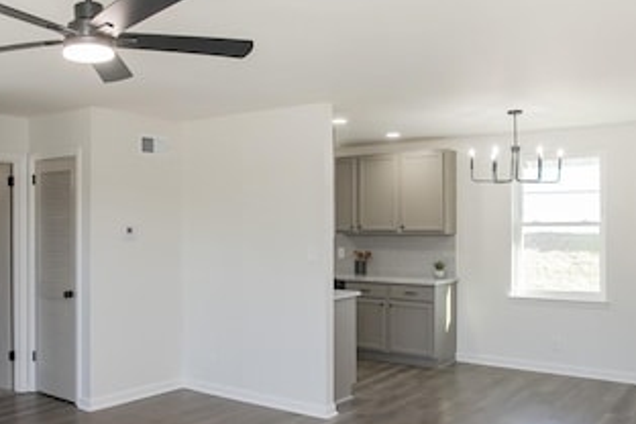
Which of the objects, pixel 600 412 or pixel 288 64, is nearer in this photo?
pixel 288 64

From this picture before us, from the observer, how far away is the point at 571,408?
5793 millimetres

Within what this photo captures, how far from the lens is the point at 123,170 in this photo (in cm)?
566

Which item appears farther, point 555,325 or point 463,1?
point 555,325

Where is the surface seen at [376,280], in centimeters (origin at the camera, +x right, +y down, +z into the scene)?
(61, 75, 756)

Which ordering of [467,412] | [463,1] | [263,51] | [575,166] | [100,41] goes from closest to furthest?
[100,41] → [463,1] → [263,51] → [467,412] → [575,166]

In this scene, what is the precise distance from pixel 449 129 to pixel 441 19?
3.74 meters

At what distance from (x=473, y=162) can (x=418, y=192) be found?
655mm

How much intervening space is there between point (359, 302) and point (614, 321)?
8.19 ft

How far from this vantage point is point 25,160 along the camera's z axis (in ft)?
19.3

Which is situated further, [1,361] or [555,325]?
[555,325]

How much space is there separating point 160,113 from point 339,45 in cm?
240

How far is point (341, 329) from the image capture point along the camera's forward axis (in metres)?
5.84

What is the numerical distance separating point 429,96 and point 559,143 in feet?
7.81

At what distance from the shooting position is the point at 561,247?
7190 mm

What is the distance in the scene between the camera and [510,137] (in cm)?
738

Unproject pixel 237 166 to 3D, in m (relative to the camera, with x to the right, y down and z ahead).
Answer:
(-0.72, -0.40, 5.94)

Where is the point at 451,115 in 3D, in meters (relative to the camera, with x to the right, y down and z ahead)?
(1.14, -0.84, 6.14)

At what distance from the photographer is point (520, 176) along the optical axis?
728 centimetres

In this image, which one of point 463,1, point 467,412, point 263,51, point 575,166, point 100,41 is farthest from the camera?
point 575,166

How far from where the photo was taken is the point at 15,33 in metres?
3.32

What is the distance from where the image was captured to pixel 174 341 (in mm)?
6154

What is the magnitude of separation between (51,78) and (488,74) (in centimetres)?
283
